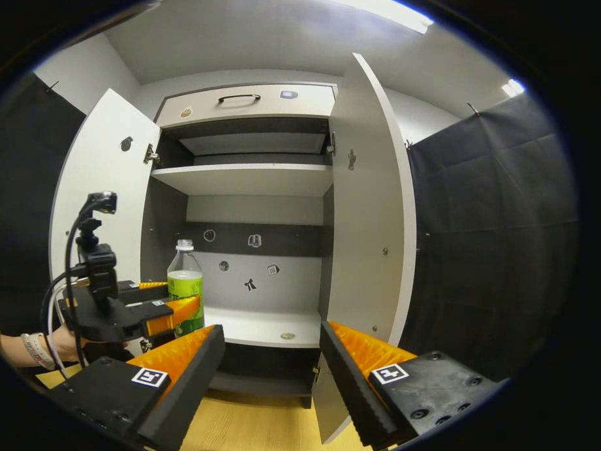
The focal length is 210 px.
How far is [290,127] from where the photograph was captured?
1.700ft

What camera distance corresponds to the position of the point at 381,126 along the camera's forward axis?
0.21 metres

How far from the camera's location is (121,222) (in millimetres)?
316

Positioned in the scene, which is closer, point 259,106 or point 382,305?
point 382,305

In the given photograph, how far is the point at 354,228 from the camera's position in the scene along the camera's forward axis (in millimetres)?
336

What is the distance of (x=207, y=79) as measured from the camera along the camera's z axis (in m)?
1.21

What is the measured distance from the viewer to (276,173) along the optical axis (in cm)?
47.3

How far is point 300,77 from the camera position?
131.0 cm

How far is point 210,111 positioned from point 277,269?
0.57m

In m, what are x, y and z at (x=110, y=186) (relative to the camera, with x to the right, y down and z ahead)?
(-0.365, -0.094, 0.276)

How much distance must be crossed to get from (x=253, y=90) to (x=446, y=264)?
110.0cm

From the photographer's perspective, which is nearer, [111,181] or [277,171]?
[111,181]

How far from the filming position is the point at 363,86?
0.23 metres

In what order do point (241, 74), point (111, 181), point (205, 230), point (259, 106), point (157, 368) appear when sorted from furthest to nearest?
point (241, 74) → point (205, 230) → point (259, 106) → point (111, 181) → point (157, 368)

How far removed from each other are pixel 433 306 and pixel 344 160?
3.066 ft

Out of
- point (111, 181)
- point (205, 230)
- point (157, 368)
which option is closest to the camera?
point (157, 368)

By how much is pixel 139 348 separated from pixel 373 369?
1.830 feet

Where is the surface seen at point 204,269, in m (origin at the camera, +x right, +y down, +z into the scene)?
(-0.314, 0.165, 0.623)

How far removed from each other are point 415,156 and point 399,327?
4.147 ft

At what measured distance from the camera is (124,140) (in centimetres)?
29.3

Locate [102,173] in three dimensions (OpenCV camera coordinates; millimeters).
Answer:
(-362, -120, 247)

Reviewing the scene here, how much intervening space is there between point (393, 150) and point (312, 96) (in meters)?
0.42
